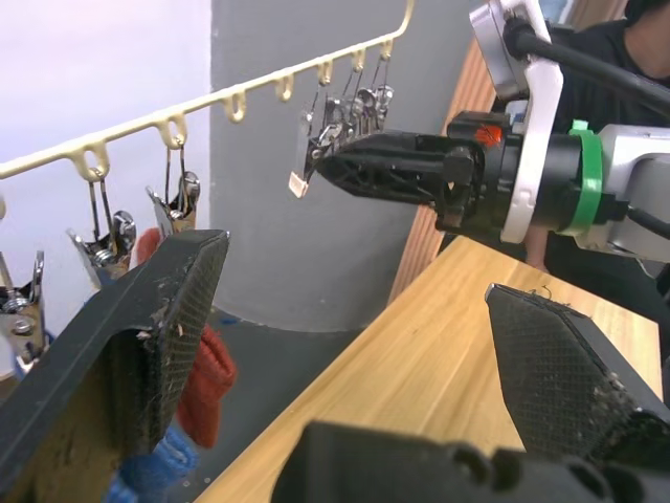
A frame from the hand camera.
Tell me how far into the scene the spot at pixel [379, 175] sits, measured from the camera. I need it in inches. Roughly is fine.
It's 8 inches away.
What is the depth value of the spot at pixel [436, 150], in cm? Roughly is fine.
About 20 centimeters from the camera.
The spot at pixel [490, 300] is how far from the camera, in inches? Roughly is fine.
The camera is 4 inches from the spot at pixel [490, 300].
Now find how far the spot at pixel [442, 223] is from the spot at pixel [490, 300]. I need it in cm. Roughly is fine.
10 centimeters or so.
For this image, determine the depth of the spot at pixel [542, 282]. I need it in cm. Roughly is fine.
Estimated at 52 centimeters.
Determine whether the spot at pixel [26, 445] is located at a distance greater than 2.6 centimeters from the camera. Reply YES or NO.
YES
